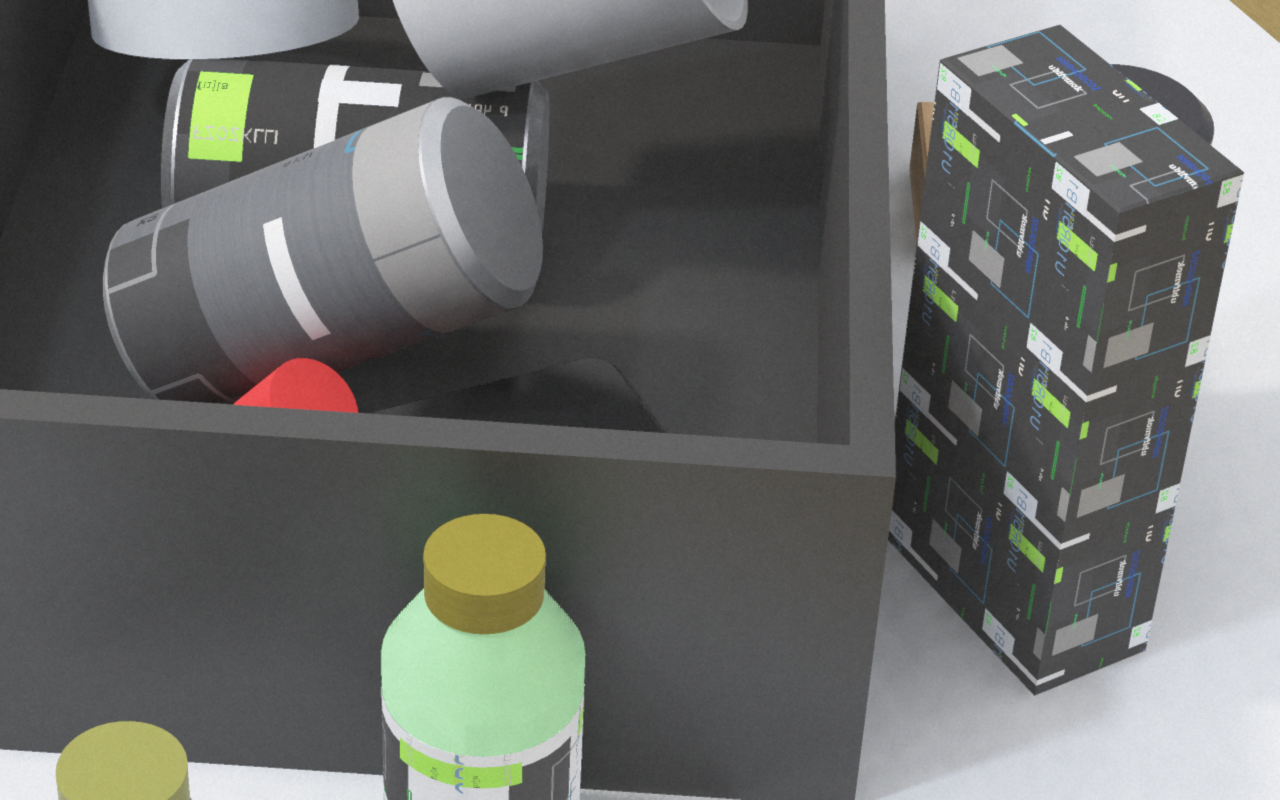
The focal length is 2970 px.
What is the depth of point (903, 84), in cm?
110.7
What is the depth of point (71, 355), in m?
0.96
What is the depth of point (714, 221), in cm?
102.9
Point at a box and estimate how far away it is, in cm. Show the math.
Location: (1054, 350)
Endpoints: (1021, 681), (1099, 56)
Apparent span = sqrt((1099 - 1021)**2 + (681 - 56)**2) = 630 px
Real span ~ 18.4 cm
Depth = focal length * real span / apparent span = 2970 * 18.4 / 630 = 86.7 cm
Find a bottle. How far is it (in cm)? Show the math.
Location: (482, 674)
Endpoints: (381, 657), (584, 657)
Apparent span = 584 - 381 = 203 px
Real span ~ 5.1 cm
Depth = focal length * real span / apparent span = 2970 * 5.1 / 203 = 74.6 cm
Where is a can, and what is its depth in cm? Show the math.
Location: (326, 257)
Endpoints: (116, 346), (528, 183)
Apparent span = sqrt((528 - 116)**2 + (346 - 183)**2) = 443 px
Real span ~ 13.4 cm
Depth = focal length * real span / apparent span = 2970 * 13.4 / 443 = 89.8 cm
